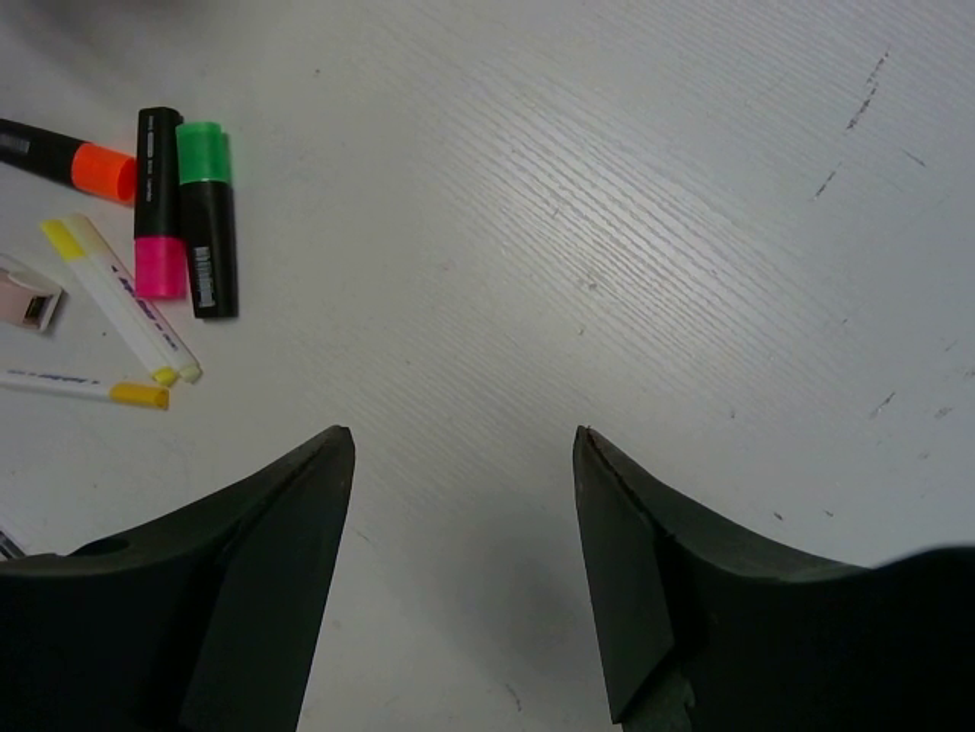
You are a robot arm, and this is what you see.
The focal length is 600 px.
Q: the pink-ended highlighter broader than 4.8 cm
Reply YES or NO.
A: NO
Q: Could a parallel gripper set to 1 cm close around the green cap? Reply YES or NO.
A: NO
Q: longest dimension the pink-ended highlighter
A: The longest visible dimension of the pink-ended highlighter is 11 cm.
